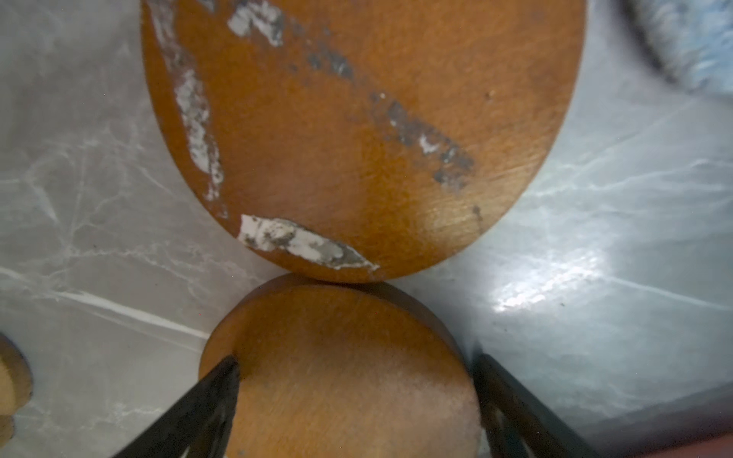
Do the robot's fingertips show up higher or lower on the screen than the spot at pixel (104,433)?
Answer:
higher
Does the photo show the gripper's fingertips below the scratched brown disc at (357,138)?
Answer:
yes
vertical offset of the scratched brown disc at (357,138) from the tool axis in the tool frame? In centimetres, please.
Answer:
up: 7.6 cm
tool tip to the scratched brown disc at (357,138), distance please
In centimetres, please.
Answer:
7.7 cm
